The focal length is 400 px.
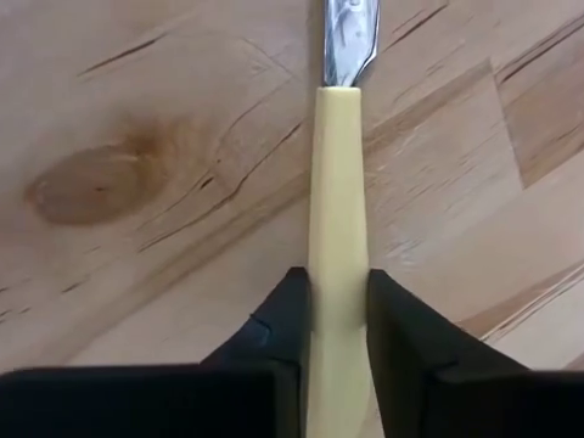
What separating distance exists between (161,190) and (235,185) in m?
0.013

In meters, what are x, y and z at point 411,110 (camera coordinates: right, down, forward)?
(0.024, -0.021, 0.077)

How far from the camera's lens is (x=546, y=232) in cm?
9.6

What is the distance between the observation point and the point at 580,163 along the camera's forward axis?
9.0cm

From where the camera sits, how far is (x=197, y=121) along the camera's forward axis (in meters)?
0.069

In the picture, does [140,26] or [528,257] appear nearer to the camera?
[140,26]

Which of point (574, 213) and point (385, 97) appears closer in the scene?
point (385, 97)

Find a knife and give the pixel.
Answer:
[338,219]

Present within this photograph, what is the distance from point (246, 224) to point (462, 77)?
52mm

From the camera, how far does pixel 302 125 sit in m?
0.074

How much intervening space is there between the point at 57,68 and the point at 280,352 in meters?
0.056

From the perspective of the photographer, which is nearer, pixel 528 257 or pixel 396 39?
pixel 396 39

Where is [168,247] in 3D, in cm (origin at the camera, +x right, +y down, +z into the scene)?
(-2.3, 0.5, 7.4)

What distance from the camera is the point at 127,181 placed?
7.0 cm

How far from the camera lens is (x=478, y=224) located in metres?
0.089

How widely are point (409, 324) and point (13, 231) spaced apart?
7.1 centimetres

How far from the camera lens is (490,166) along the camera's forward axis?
0.277 feet

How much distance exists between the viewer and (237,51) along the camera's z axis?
66mm
